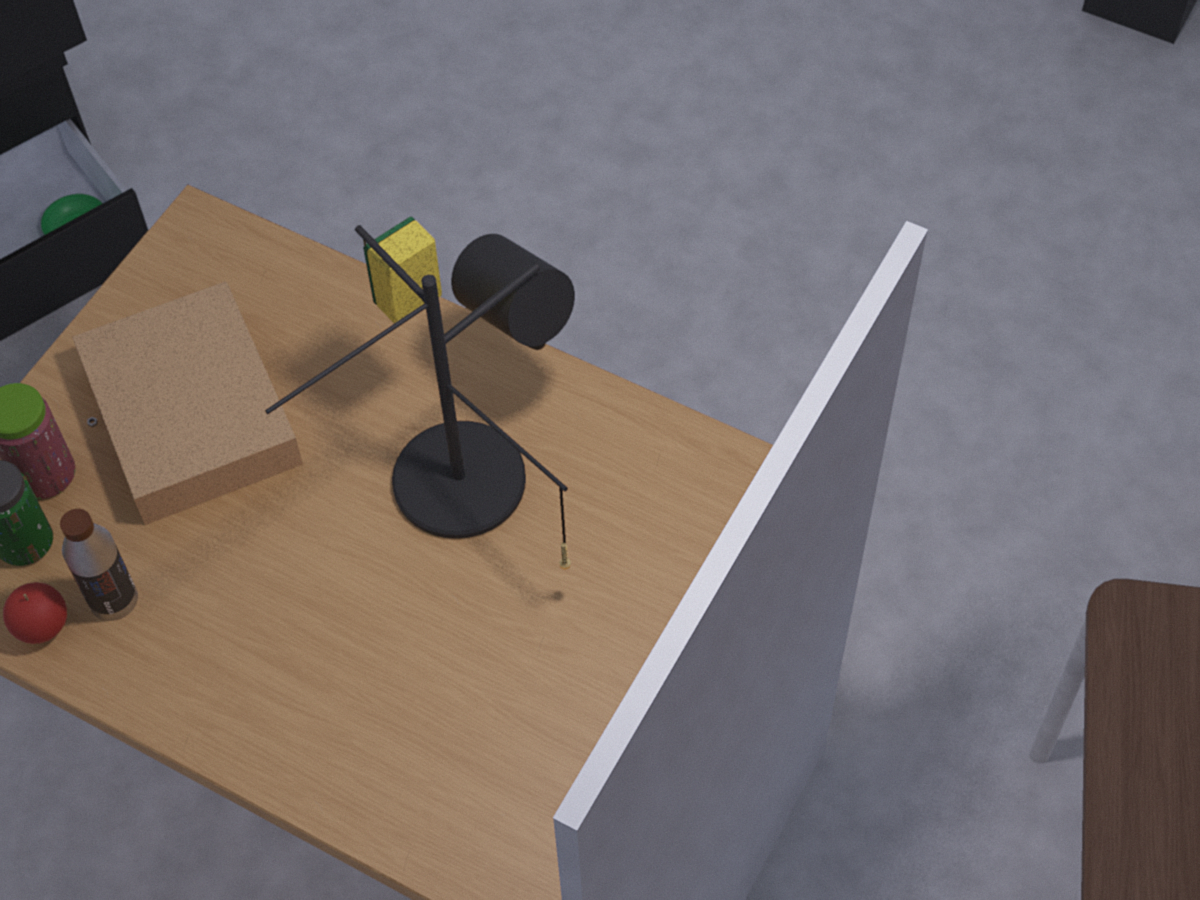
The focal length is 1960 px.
Distance of the sponge at [411, 258] relative to the bottle at [97, 566] (m)? Roughly is fine. 0.4 m
Distance of pixel [305, 552] relative to the jar at [34, 440] (m)? Roughly is fine. 0.3 m
Distance of the box at [187, 402] relative to pixel [393, 328] (m)? Roughly is fine. 0.4 m
Distance of pixel [372, 445] relative to pixel [861, 527] (m)? Roughly is fine. 0.5 m
